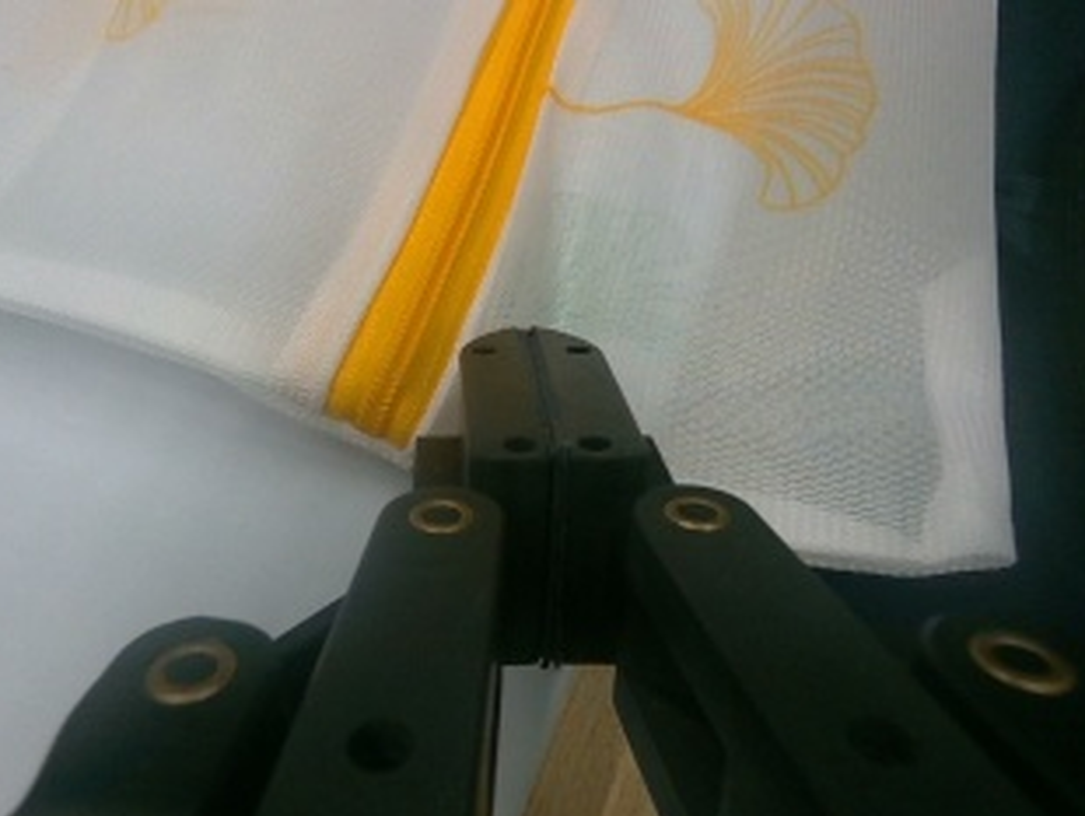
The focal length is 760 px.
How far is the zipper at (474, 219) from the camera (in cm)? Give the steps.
Physical size ≈ 1.3 cm
Opposite edges: (425, 197), (502, 232)
Apparent size = √((502 − 425)² + (232 − 197)²) = 85 px
Distance = focal length × physical size / apparent size = 760 × 1.3 / 85 = 11.6 cm
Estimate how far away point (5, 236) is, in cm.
12.1
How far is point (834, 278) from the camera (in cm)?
11.5
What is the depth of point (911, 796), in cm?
4.6
